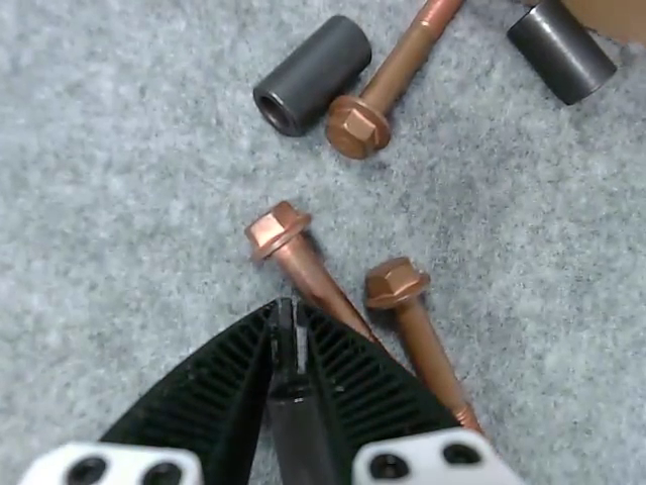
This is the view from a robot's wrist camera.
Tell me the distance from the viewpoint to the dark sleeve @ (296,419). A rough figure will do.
From the lens, the dark sleeve @ (296,419) is about 5in away.
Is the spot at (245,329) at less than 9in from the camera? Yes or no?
yes
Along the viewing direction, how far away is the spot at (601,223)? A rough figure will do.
From the lens, the spot at (601,223) is about 6in away.
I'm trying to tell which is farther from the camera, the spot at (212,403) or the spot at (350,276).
In this photo, of the spot at (212,403) and the spot at (350,276), the more distant one is the spot at (350,276).
